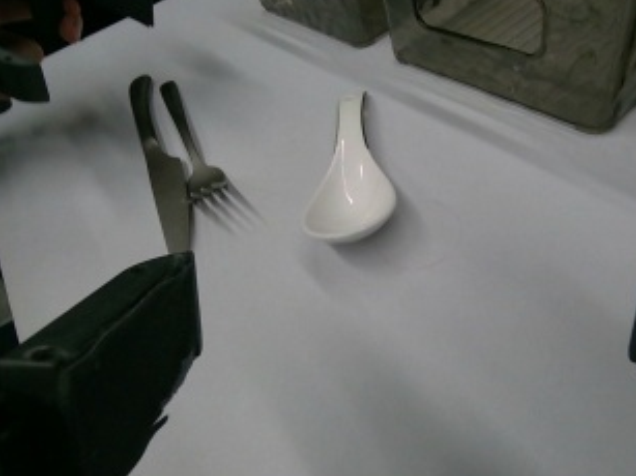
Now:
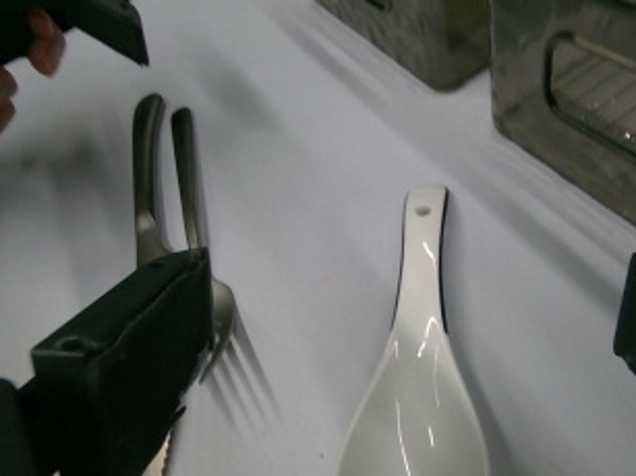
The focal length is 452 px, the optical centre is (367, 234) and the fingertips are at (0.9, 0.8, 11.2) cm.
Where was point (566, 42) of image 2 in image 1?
out of view
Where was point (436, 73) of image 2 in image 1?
[355, 34]
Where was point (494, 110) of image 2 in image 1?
[394, 48]
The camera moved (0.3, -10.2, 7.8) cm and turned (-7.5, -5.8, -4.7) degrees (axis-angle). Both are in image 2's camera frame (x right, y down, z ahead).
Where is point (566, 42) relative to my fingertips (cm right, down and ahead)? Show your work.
Same point in image 1: out of view, so can't triangulate
Depth: about 12.9 cm
Right of the camera = (x - centre x) * depth / focal length = (566 - 367) * 12.9 / 452 = 5.7 cm
Down from the camera = (y - centre y) * depth / focal length = (42 - 234) * 12.9 / 452 = -5.5 cm
Offset = (right, down, depth) - fingertips = (5.7, -5.5, 12.9) - (0.9, 0.8, 11.2) = (4.8, -6.3, 1.7) cm
Between the fingers? no
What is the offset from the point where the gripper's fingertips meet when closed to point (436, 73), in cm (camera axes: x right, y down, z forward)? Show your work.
Same point in image 1: (355, 34)
Lens distortion: small
Without the rotation = (355, 34) rotated by (7.5, 5.8, 4.7) degrees = (422, -41)
Disparity in y = -41 - 73 = -114 px
Pixels from centre = -41 - 234 = -275 px
Depth = (focal length * move down - pixels from centre * move ahead) / disparity = (452 * (-10.2) - (-275) * 7.8) / (-114) = (-4610.4 - (-2145)) / (-114) = -2465.4 / (-114) = 21.6 cm
Right of the camera = (x - centre x) * depth / focal length = (436 - 367) * 21.6 / 452 = 3.3 cm
Down from the camera = (y - centre y) * depth / focal length = (73 - 234) * 21.6 / 452 = -7.7 cm
Offset = (right, down, depth) - fingertips = (3.3, -7.7, 21.6) - (0.9, 0.8, 11.2) = (2.4, -8.5, 10.4) cm
Between the fingers? no
